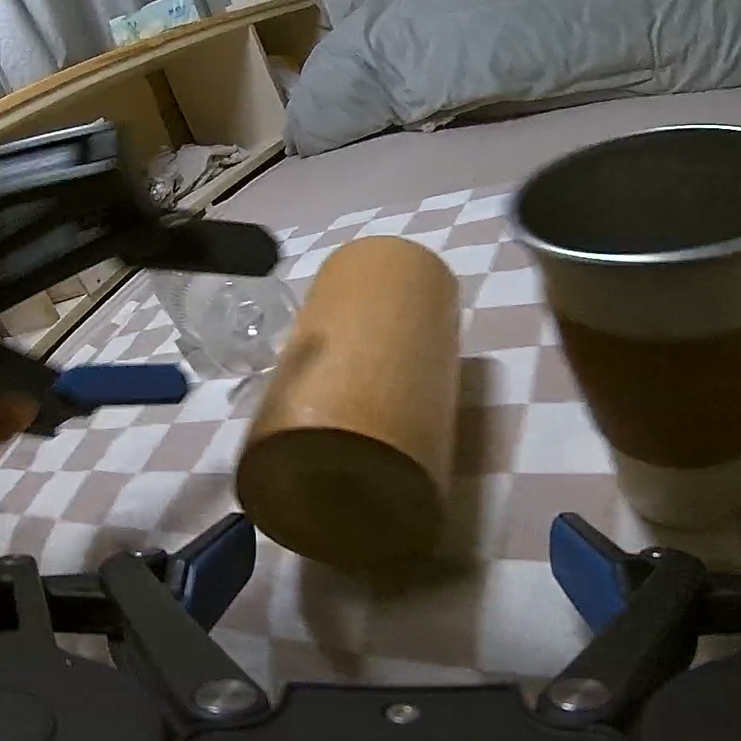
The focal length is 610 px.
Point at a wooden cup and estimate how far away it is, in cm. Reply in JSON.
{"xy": [346, 459], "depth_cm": 17.6}
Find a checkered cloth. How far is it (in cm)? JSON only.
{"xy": [131, 477], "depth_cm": 30.4}
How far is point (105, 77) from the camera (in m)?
0.738
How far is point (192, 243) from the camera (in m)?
0.164
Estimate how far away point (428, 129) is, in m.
0.993
